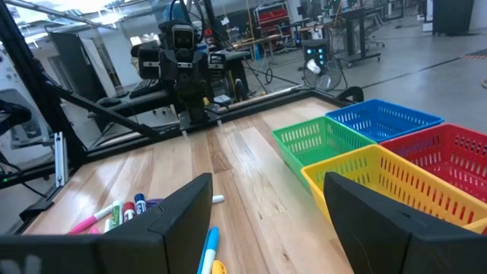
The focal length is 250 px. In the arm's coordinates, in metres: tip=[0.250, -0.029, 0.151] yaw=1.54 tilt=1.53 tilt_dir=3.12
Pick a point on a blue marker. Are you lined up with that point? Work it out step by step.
Blue marker: at (139, 196)
Where the gripper would land, going straight down: below the picture
Gap right in the picture ≈ -0.224 m
Gap up in the picture ≈ 0.255 m
Picture right, in the arm's axes = (cos(yaw), sin(yaw)) = (cos(1.54), sin(1.54)) = (0.031, 1.000)
Picture up, in the arm's axes = (-sin(yaw), cos(yaw)) = (-1.000, 0.031)
Move = gap right · picture right + gap up · picture up = -0.224 · (0.031, 1.000) + 0.255 · (-1.000, 0.031) = (-0.262, -0.216) m
Goal = tip + move = (0.250, -0.029) + (-0.262, -0.216) = (-0.012, -0.245) m
Length of the move = √((-0.262)² + (-0.216)²) = 0.340 m
Lined up (within 0.02 m)? 0.340 ≥ 0.02, so no
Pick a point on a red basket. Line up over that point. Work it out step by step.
Red basket: at (445, 148)
Where the gripper would land, going straight down: below the picture
Gap right in the picture ≈ 0.248 m
Gap up in the picture ≈ 0.213 m
Picture right, in the arm's axes = (cos(yaw), sin(yaw)) = (cos(1.54), sin(1.54)) = (0.031, 1.000)
Picture up, in the arm's axes = (-sin(yaw), cos(yaw)) = (-1.000, 0.031)
Move = gap right · picture right + gap up · picture up = 0.248 · (0.031, 1.000) + 0.213 · (-1.000, 0.031) = (-0.205, 0.255) m
Goal = tip + move = (0.250, -0.029) + (-0.205, 0.255) = (0.045, 0.226) m
Length of the move = √((-0.205)² + 0.255²) = 0.327 m
Lined up before moving (within 0.02 m)? 0.327 ≥ 0.02, so no
